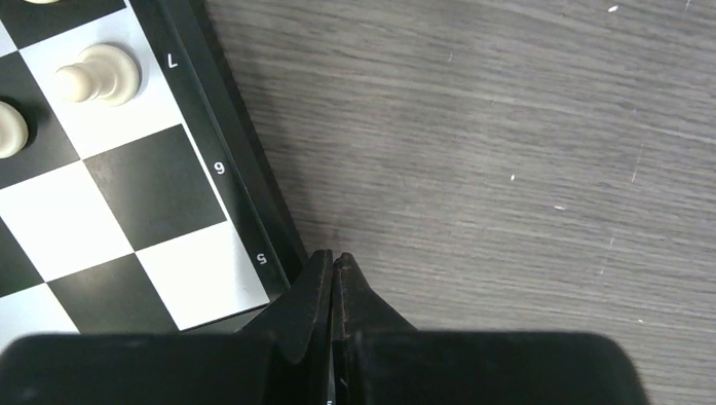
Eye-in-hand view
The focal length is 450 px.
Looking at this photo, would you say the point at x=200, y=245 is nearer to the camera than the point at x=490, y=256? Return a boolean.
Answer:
true
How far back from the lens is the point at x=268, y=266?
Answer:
Roughly 14.1 cm from the viewpoint.
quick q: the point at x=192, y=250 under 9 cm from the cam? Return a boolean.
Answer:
false
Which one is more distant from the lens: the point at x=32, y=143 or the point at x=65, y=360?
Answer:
I think the point at x=32, y=143.
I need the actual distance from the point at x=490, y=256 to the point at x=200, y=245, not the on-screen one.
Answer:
Estimated: 10.1 cm.
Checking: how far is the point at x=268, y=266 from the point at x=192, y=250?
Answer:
2.4 cm
